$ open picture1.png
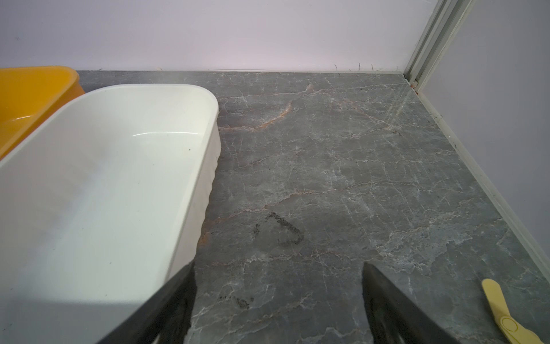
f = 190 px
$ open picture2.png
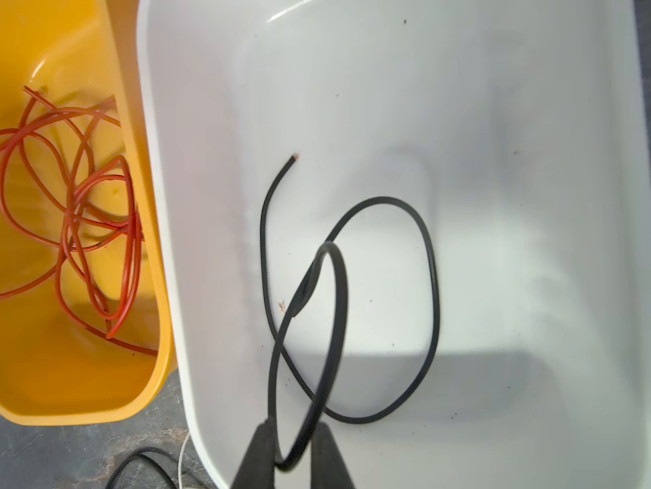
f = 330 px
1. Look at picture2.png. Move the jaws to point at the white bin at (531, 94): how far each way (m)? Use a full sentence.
You point straight at the white bin at (531, 94) after moving 0.098 m to the right and 0.080 m up.
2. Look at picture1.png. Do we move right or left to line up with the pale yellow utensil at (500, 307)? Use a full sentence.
To reach the pale yellow utensil at (500, 307), the hand has to go right.
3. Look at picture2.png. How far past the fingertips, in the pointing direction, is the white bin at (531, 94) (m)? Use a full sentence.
Measured along the approach axis, the fingertips are short of the white bin at (531, 94) by 0.083 m.
